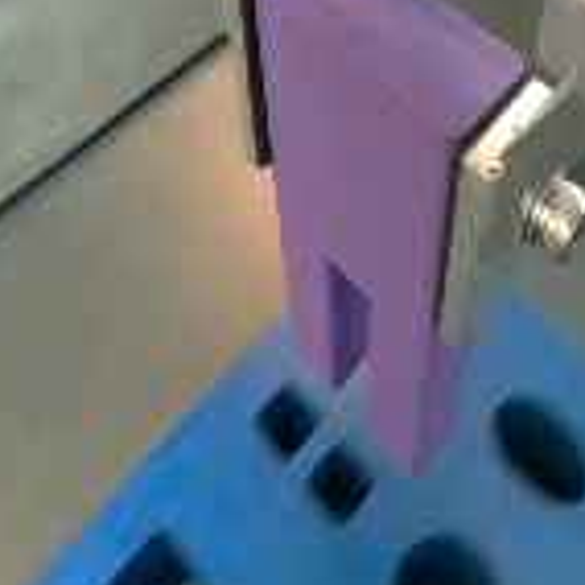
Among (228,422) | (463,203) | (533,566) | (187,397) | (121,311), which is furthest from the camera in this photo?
(121,311)

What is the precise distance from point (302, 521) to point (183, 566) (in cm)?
6.5

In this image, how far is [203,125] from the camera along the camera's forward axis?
44.8 centimetres

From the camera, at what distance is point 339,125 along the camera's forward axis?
0.431 ft

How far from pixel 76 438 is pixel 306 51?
26.0 centimetres

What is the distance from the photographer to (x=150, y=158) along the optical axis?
437 millimetres

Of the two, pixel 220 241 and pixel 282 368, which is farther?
pixel 220 241

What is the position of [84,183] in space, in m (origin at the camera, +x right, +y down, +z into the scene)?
(-0.135, -0.053, 0.433)

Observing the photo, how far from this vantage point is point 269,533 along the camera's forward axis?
256 millimetres

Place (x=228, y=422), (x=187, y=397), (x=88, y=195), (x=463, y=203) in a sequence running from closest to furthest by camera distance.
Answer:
(x=463, y=203) → (x=228, y=422) → (x=187, y=397) → (x=88, y=195)

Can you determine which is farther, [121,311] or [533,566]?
[121,311]

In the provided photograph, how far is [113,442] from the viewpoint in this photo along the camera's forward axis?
1.113 feet

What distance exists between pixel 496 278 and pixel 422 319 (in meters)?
0.021

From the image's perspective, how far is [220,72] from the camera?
473 mm

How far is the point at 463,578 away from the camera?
10.43 inches

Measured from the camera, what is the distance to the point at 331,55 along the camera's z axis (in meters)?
0.124

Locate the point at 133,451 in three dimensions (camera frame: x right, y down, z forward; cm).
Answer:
(-8.2, 6.2, 33.6)

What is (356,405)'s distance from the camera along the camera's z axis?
0.279 m

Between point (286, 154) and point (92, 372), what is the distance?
0.798 ft

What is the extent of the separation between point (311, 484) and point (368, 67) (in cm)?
17.7

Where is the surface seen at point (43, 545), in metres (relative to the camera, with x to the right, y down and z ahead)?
(-0.121, 0.093, 0.315)
